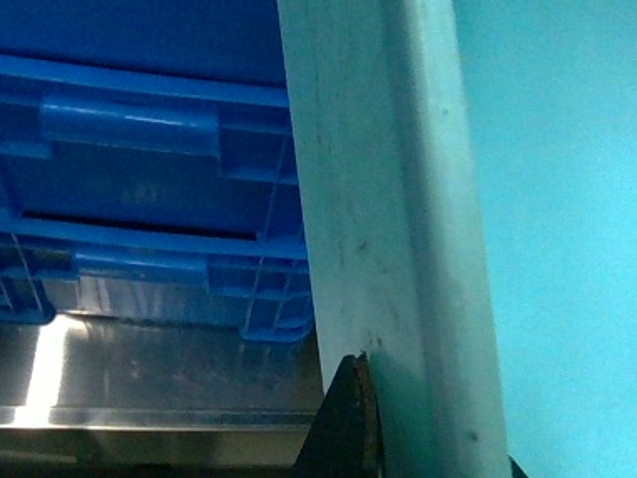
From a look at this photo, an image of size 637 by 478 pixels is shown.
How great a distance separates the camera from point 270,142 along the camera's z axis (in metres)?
0.413

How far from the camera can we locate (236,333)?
0.663 metres

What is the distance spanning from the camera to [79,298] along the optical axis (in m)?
0.604

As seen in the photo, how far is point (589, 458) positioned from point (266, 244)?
37.7 centimetres

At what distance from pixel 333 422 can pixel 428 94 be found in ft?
0.134

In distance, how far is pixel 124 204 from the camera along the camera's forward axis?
0.480m

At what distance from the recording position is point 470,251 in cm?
6.3

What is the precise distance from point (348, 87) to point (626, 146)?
107mm

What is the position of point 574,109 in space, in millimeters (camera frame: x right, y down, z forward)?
(61, -31, 163)

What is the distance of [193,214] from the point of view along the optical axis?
19.36 inches

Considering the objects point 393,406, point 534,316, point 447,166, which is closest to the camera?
point 447,166

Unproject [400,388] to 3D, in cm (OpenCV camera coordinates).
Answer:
(0.9, 1.7, 7.7)

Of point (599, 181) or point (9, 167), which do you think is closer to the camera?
point (599, 181)

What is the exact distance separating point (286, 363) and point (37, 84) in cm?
37.3

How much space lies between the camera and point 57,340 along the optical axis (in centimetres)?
64.1

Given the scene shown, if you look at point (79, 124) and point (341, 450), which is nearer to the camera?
point (341, 450)

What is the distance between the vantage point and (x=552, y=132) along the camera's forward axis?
16.2 centimetres

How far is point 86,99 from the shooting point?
1.257 ft

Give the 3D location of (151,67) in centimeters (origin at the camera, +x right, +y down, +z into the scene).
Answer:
(-9.3, -9.5, 37.9)

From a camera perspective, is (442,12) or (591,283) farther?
(591,283)

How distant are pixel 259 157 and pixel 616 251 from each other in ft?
0.944

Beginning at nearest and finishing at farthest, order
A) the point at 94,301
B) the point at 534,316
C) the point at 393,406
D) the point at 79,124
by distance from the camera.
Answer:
the point at 393,406
the point at 534,316
the point at 79,124
the point at 94,301
